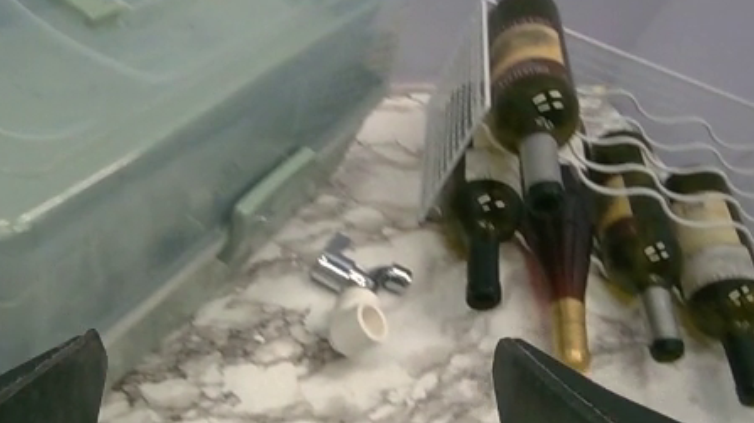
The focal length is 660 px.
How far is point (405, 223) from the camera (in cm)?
65.2
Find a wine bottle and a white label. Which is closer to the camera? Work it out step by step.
Wine bottle: at (533, 100), depth ≈ 54.0 cm
White label: at (717, 262), depth ≈ 65.1 cm
Comparison: 54.0 < 65.1
Closer to the camera: wine bottle
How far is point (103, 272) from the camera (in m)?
0.327
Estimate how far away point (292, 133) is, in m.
0.456
